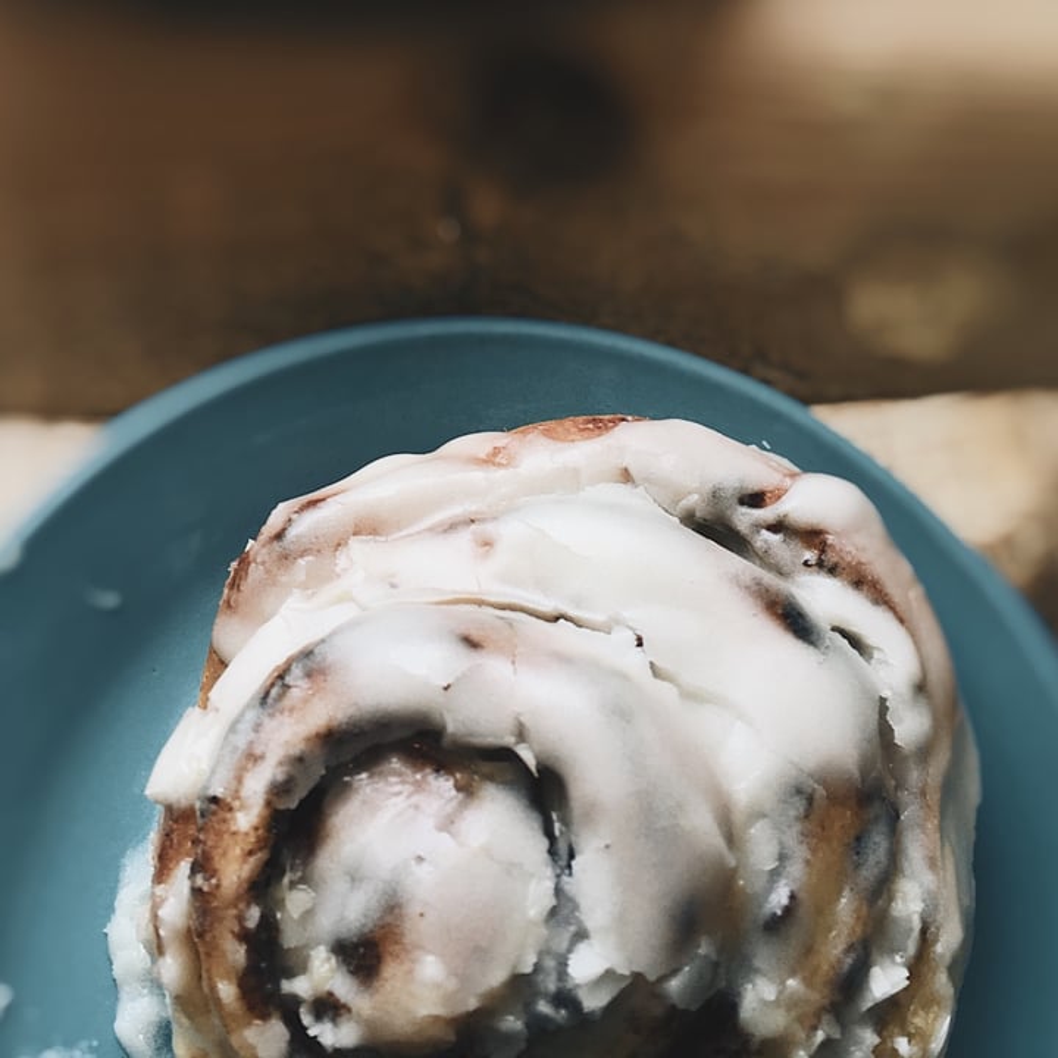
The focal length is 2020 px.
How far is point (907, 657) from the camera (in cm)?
27.8
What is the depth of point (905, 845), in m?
0.275
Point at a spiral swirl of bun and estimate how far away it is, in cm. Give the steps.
Position in the image: (566, 769)
Endpoints: (155, 798), (972, 739)
Size in the image = √((972 − 155)² + (798 − 739)²) = 819 px
Real size ≈ 10.5 cm
Depth = focal length × real size / size in the image = 2020 × 10.5 / 819 = 25.9 cm
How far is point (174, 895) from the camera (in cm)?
26.6
